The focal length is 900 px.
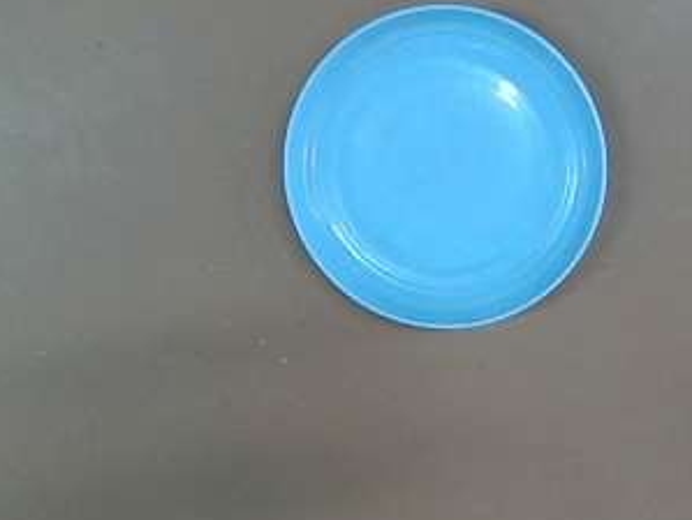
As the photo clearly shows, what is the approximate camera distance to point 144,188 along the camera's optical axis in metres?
0.600

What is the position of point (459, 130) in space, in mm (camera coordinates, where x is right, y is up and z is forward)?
(71, 81, 556)

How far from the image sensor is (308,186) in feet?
1.857

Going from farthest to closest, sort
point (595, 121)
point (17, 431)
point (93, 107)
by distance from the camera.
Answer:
point (17, 431) > point (93, 107) > point (595, 121)

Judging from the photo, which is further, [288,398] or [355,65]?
[288,398]

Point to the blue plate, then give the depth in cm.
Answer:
[445, 167], 56.1 cm

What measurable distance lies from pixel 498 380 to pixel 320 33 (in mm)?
249

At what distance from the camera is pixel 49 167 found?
60.8cm

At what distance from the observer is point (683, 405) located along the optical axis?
567 millimetres

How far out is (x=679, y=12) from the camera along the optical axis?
52.9cm

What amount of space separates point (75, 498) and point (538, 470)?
12.48 inches

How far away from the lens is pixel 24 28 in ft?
1.951

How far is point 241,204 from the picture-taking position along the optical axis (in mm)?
592

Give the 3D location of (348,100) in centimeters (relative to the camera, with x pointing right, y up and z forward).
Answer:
(0.3, 9.8, 56.1)

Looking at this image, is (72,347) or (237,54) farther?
(72,347)

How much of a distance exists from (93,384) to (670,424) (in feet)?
1.264

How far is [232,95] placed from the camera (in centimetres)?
58.1

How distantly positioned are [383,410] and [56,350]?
22.0cm
